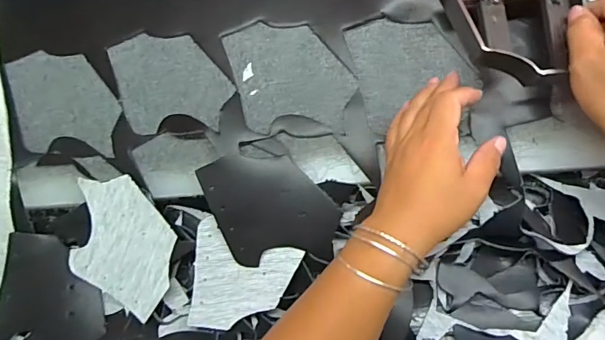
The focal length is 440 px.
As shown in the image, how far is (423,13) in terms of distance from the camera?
412mm

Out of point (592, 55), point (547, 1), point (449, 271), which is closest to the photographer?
point (592, 55)

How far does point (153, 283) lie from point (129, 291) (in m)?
0.027

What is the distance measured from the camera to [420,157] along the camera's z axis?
1.051 ft

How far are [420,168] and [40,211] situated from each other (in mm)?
407

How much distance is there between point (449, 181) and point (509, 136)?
4.59 inches

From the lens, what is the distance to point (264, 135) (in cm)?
43.3

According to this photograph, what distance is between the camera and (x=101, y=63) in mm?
476

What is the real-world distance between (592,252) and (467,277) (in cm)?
11.3

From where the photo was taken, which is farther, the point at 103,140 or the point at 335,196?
the point at 103,140

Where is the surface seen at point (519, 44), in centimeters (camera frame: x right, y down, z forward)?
(20.2, -11.6, 39.2)

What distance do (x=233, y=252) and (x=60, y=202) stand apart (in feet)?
0.623

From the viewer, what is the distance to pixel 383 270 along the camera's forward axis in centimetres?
31.0

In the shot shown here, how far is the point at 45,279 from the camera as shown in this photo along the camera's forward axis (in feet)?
1.537

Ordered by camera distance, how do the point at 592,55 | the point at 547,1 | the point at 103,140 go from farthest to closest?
1. the point at 103,140
2. the point at 547,1
3. the point at 592,55

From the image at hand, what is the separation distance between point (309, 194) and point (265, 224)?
0.051m

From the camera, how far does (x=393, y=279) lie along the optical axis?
1.026 ft

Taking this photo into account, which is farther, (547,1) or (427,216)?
(547,1)

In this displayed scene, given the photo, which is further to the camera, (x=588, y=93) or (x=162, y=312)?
(x=162, y=312)

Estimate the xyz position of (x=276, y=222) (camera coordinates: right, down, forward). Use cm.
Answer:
(-2.2, 4.9, 41.0)

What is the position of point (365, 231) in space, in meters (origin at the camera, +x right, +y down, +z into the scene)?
(0.048, 0.047, 0.327)

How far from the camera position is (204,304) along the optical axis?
16.43 inches

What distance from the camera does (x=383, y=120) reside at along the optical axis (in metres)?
0.410
